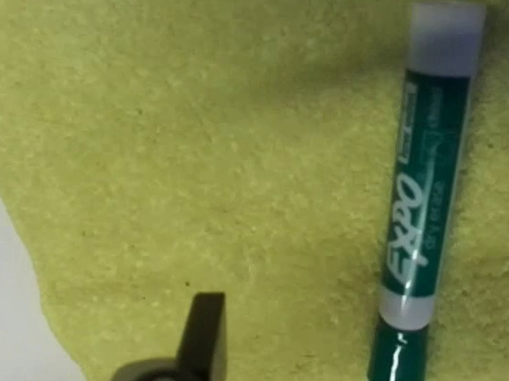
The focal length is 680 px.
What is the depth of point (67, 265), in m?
0.250
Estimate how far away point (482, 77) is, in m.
0.186
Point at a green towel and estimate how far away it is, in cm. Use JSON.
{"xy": [161, 26], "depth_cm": 20.3}
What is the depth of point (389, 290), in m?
0.208
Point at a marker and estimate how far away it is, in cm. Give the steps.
Location: (445, 21)
Edge pixels: (392, 196), (452, 203)
Size in the image = √((452 - 392)² + (203 - 196)²) = 60 px
Real size ≈ 1.7 cm
Depth = focal length · real size / size in the image = 680 · 1.7 / 60 = 19.3 cm
